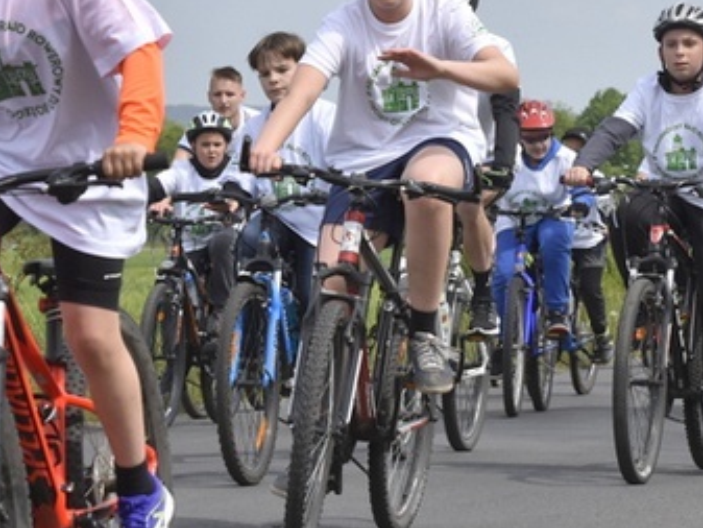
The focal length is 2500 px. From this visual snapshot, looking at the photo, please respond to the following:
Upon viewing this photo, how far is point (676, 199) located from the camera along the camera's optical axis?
37.2ft

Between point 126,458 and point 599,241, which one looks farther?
point 599,241

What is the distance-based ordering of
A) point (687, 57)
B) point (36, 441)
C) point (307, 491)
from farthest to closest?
point (687, 57) > point (307, 491) > point (36, 441)

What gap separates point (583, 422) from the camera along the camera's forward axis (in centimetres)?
1451

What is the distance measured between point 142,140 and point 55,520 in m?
0.96

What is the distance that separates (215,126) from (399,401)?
17.2 ft

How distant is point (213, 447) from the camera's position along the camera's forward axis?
12803 mm

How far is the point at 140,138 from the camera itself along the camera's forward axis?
562cm

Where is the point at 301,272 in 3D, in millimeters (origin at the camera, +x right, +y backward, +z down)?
(-246, -12277, 41)

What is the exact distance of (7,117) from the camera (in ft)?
20.0

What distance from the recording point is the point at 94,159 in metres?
6.10

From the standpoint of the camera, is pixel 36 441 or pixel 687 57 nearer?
pixel 36 441

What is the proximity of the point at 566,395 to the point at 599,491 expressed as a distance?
6.38m

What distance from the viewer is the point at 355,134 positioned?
9.02 m

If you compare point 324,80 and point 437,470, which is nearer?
point 324,80

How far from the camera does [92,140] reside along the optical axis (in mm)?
6177

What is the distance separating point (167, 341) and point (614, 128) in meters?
2.89

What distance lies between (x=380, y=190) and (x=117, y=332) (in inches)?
108

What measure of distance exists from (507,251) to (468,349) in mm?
3330

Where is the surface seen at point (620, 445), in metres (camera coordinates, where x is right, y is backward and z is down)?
(1.16, -10.73, 0.78)

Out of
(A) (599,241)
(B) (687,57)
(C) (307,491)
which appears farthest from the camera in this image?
(A) (599,241)

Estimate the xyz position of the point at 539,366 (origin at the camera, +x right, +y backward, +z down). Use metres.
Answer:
(1.17, -15.51, 0.64)

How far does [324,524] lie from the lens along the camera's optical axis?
9.43 meters
